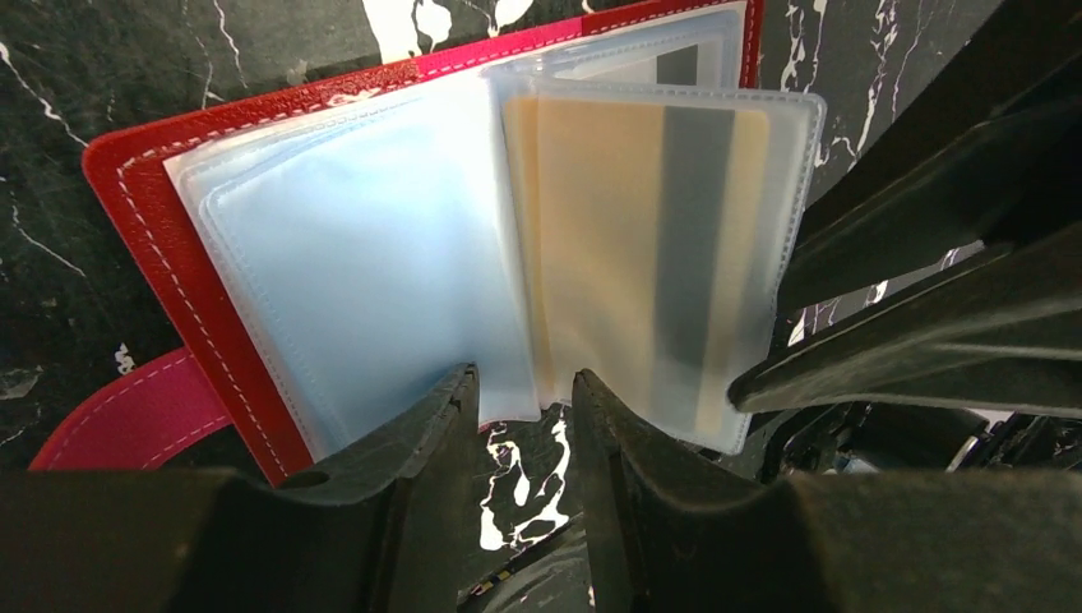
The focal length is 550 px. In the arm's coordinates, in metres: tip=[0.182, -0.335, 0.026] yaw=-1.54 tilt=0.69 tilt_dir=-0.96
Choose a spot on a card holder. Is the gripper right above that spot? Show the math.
Card holder: pixel (519, 220)
Going straight down, the gripper lands at: (509, 365)
Offset right in the image ≈ 0.004 m
Offset up in the image ≈ 0.041 m
Image right, in the arm's axes = (cos(yaw), sin(yaw)) = (cos(-1.54), sin(-1.54)) = (0.031, -1.000)
Image up, in the arm's axes = (-sin(yaw), cos(yaw)) = (1.000, 0.031)
Move = offset right × image right + offset up × image up = 0.004 × (0.031, -1.000) + 0.041 × (1.000, 0.031) = (0.041, -0.003) m
Target = tip + move = (0.182, -0.335) + (0.041, -0.003) = (0.223, -0.338) m
Length of the move = √(0.041² + (-0.003)²) = 0.041 m
Lined up (within 0.02 m)? 0.041 ≥ 0.02, so no
